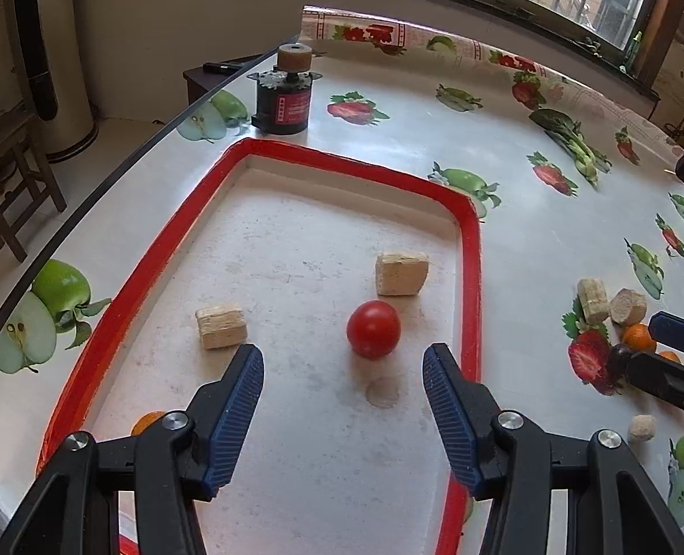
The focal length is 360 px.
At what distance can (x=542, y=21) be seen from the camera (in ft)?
3.101

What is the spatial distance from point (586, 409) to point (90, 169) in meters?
1.928

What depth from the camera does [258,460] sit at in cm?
16.6

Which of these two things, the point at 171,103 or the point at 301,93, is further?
the point at 171,103

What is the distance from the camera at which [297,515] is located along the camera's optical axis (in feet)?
0.495

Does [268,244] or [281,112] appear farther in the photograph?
[281,112]

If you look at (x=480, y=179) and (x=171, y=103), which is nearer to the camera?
(x=480, y=179)

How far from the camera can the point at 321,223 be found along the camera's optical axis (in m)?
0.272

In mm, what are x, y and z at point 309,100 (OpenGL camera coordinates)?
(-34, 183, -335)

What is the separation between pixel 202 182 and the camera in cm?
24.3

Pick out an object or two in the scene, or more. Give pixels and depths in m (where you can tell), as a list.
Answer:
- red tomato (373,329): 0.196 m
- stool (3,181)
- red-rimmed tray (473,285): 0.231 m

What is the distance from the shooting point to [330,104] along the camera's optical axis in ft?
1.330

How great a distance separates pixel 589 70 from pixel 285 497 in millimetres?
1568

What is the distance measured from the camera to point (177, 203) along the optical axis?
0.861ft

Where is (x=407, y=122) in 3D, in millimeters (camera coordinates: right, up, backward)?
(81, 190, -404)

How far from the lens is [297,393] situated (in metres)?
0.192

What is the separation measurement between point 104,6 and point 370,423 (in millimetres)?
2040

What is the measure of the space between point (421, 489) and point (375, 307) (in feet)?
0.356
